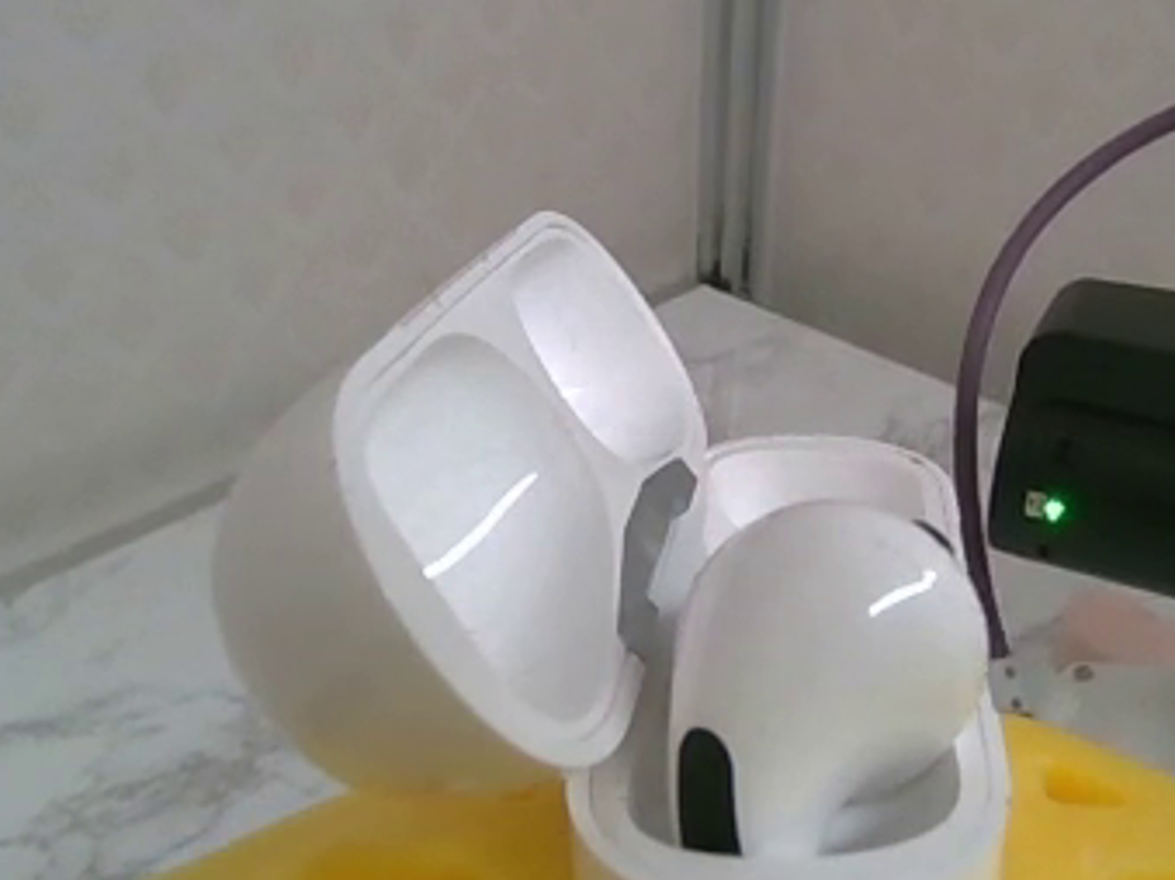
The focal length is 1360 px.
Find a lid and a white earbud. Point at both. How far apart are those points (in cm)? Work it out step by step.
Lid: pixel (417, 552), depth ≈ 5.8 cm
White earbud: pixel (833, 625), depth ≈ 6.2 cm
Difference in the image plane ≈ 1.8 cm
Depth difference = 6.2 - 5.8 = 0.4 cm
Distance = √(difference in the image plane² + depth difference²) = √(1.8² + 0.4²) = 1.8 cm
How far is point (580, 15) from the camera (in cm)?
77.2
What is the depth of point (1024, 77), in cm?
77.3
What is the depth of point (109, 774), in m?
0.487
